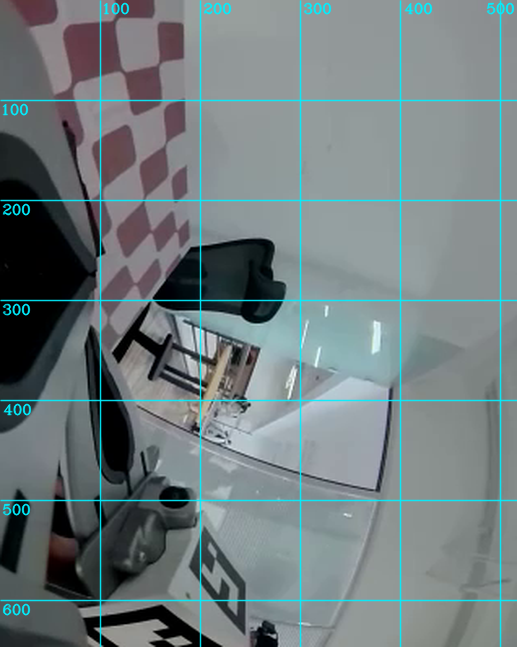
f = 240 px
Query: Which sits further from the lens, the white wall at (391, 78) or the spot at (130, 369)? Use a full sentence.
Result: Depth comparison of the spot at (130, 369) and the white wall at (391, 78): the farther is the spot at (130, 369).
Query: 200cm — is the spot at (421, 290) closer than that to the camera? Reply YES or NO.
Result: YES
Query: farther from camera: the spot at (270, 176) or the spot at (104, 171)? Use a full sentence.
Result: Between the spot at (104, 171) and the spot at (270, 176), the one that lies farther from the camera is the spot at (270, 176).
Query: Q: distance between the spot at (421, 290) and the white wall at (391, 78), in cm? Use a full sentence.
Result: The vector from the spot at (421, 290) to the white wall at (391, 78) has a length of 104.5cm.
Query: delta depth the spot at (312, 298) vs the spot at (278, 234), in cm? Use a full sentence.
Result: Taking the spot at (278, 234) as the reference, the spot at (312, 298) is farther away by 33.1cm.
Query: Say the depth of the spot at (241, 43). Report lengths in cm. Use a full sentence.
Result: From where the picture was taken, the spot at (241, 43) is about 50.9cm away.
